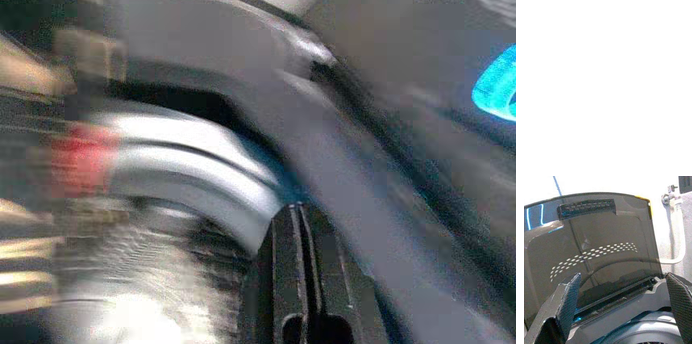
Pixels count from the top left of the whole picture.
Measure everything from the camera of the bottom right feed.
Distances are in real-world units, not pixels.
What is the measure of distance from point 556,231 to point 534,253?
70 mm

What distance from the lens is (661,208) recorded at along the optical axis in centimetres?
66.0

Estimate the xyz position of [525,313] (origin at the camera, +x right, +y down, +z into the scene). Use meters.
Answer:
(-0.181, 0.117, 0.302)

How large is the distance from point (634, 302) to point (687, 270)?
49.7 centimetres

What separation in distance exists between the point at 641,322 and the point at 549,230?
39.8 centimetres

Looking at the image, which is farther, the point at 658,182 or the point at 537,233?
the point at 658,182

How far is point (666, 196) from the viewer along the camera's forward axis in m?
0.64

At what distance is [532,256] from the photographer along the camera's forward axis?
305mm

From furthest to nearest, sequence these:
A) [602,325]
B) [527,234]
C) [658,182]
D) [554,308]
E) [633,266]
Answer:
[658,182]
[633,266]
[602,325]
[527,234]
[554,308]

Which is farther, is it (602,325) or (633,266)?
(633,266)

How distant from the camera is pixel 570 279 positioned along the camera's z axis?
0.09m

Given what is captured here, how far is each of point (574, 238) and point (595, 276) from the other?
4.62 inches

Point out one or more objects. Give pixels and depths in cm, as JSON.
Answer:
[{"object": "tinted lid", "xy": [592, 256], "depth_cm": 37.5}, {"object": "white hose", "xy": [679, 235], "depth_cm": 67.4}]

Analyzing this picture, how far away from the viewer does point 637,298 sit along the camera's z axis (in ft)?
1.41

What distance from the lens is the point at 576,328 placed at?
0.34 metres

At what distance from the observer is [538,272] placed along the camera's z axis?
31.2 centimetres

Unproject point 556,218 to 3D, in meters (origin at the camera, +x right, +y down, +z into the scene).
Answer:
(-0.119, -0.097, 0.324)

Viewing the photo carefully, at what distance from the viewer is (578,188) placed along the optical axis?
49.3 centimetres
